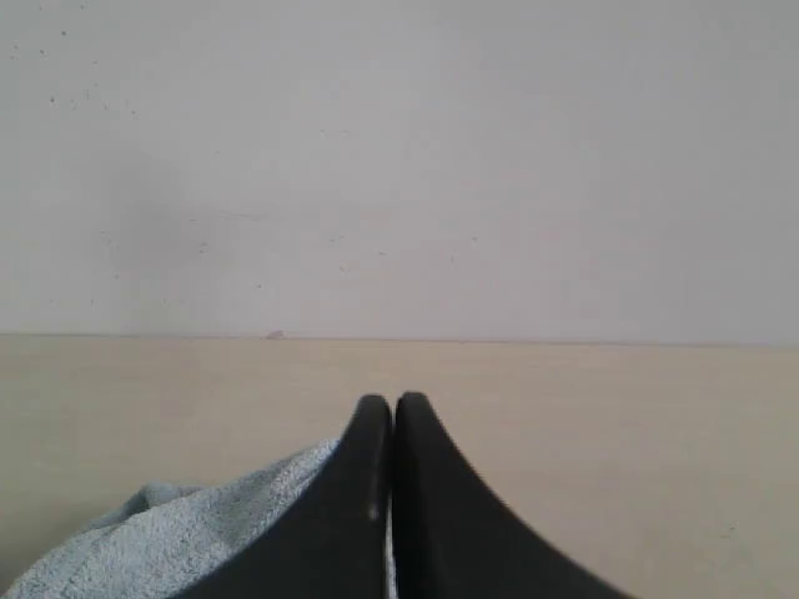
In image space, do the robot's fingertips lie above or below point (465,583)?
Above.

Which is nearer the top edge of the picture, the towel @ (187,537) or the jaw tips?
The jaw tips.

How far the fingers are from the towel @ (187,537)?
About 13.6 in.

